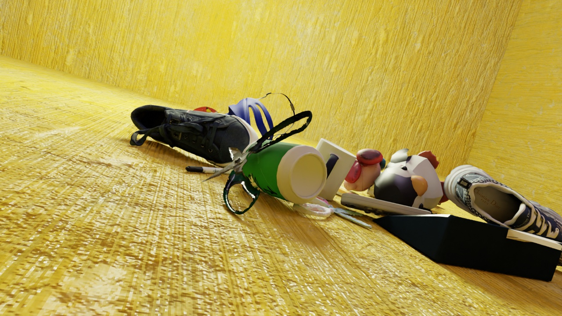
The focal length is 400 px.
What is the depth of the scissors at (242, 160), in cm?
58.3
